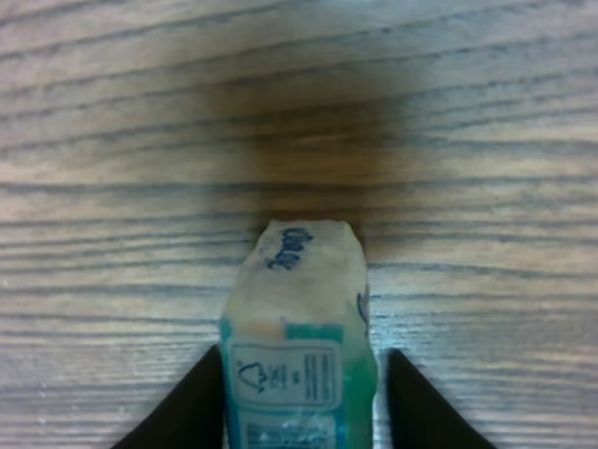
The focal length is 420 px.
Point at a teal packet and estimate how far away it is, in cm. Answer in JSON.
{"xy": [300, 364], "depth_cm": 7.2}
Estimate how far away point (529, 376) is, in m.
0.13
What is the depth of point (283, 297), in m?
0.07
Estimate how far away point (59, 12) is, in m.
0.10
